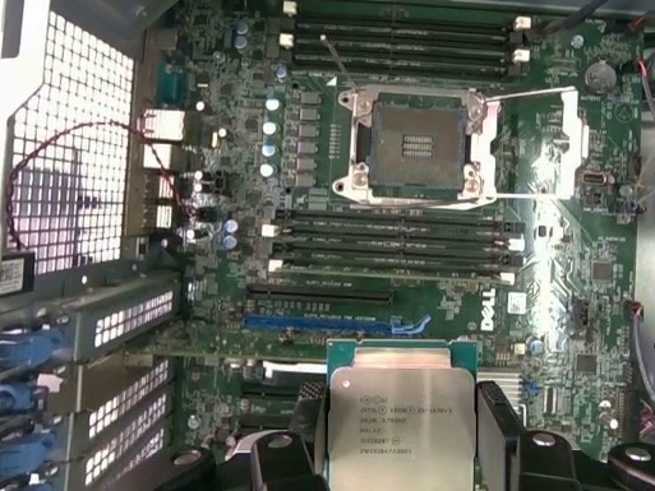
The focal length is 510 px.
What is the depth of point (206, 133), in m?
0.32
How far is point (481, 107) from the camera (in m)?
0.32
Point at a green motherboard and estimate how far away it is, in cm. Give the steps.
Pixel: (406, 171)
Opposite edges: (188, 221), (635, 231)
Span in pixels = sqrt((635 - 188)**2 + (231 - 221)**2) = 447 px
Real span ~ 28.2 cm
Distance from the camera = focal length * real span / span in pixels = 510 * 28.2 / 447 = 32.2 cm
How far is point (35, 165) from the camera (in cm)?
20.4
